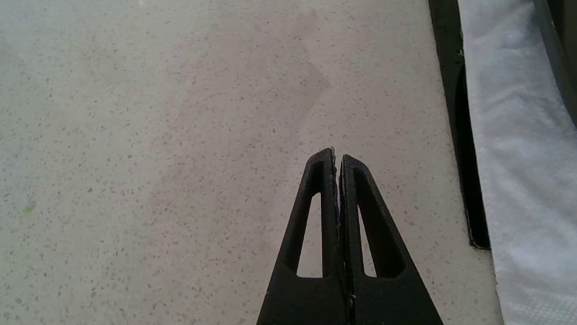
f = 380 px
farther item, the point at 510,106 vs the point at 15,248: The point at 510,106
the point at 412,21 depth value: 0.459 meters
the point at 426,305 z distance from camera: 0.077 meters
depth at the point at 17,262: 0.284 meters
nearest pick (the point at 219,125, the point at 216,48): The point at 219,125
